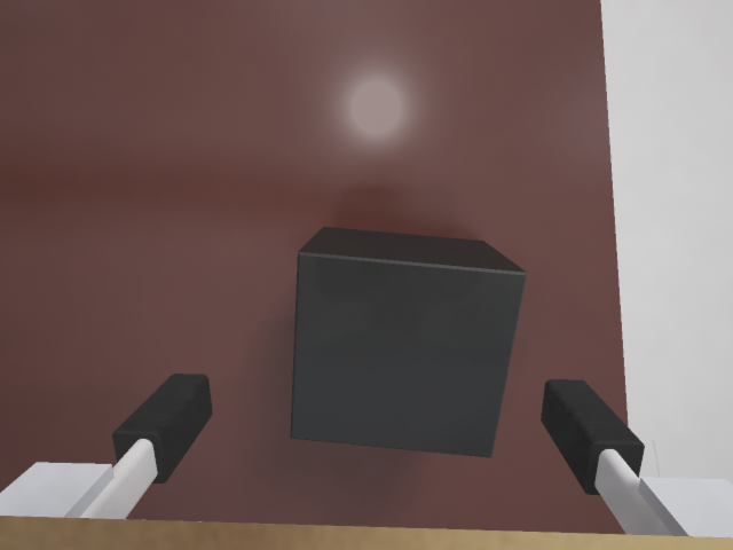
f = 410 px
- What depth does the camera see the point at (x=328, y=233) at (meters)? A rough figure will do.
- Somewhere near 0.16m.
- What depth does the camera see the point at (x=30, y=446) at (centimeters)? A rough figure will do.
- Approximately 21cm.
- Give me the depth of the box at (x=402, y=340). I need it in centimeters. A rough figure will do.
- Looks like 13cm.
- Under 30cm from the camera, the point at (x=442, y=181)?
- yes
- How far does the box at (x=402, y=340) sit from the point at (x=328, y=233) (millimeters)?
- My estimate is 55mm.
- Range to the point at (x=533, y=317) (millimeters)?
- Somewhere near 182mm.
